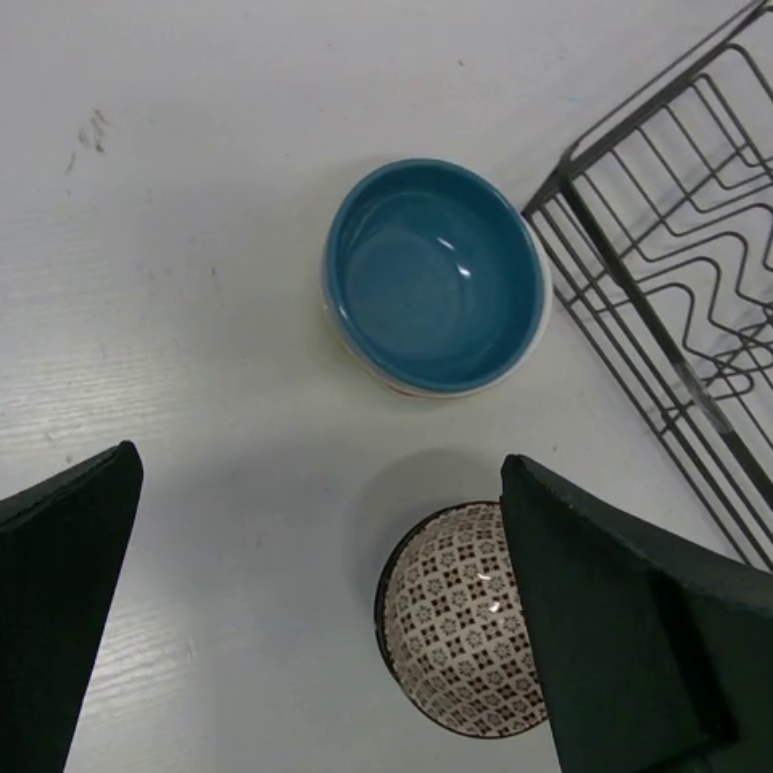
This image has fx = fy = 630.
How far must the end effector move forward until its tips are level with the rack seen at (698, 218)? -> 31.9 cm
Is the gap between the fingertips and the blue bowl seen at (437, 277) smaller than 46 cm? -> yes
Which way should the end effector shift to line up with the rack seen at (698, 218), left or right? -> right
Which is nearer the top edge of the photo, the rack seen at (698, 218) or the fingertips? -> the rack seen at (698, 218)
